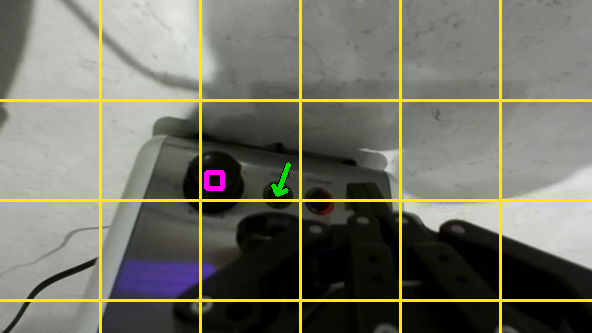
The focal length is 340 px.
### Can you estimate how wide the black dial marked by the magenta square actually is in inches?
Roughly 1.1 in.

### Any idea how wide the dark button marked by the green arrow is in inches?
Roughly 0.6 in.

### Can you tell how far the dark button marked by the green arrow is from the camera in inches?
Roughly 7.2 in.

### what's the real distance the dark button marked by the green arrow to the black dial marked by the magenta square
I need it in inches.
Roughly 1.5 in.

